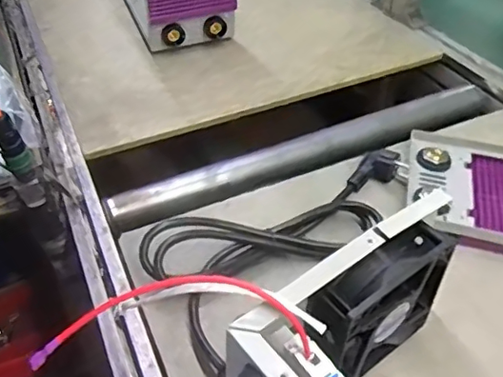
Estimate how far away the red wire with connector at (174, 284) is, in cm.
35.4
